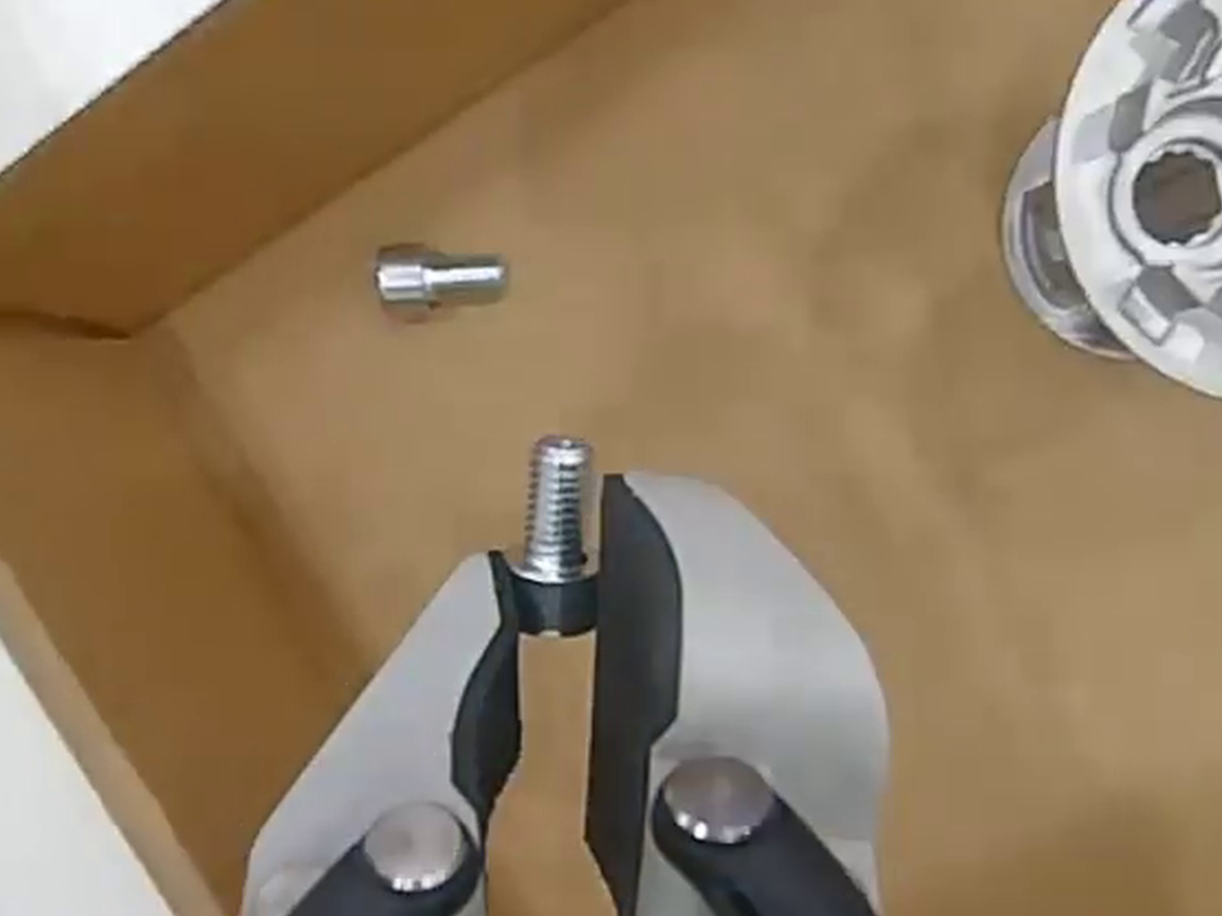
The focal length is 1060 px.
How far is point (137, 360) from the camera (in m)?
0.20
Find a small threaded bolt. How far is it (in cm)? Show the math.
Position in the image: (555, 520)
Endpoints: (552, 582), (555, 437)
Span in the image = √((555 - 552)² + (582 - 437)²) = 145 px
Real span ≈ 1.7 cm
Depth = focal length × real span / span in the image = 1060 × 1.7 / 145 = 12.4 cm
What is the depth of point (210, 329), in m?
0.20
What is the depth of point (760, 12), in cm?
17.8
